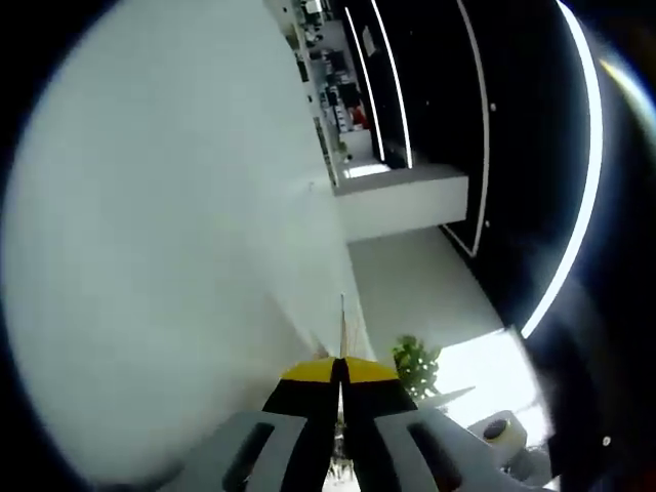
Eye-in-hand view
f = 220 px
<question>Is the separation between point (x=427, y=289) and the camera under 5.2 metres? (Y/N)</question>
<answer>Y</answer>
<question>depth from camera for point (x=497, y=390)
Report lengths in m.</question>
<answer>1.62 metres</answer>
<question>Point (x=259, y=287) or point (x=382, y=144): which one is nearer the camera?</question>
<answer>point (x=259, y=287)</answer>
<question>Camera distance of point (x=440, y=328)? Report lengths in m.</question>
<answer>2.43 metres</answer>
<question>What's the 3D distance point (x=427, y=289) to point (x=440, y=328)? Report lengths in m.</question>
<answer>0.65 metres</answer>
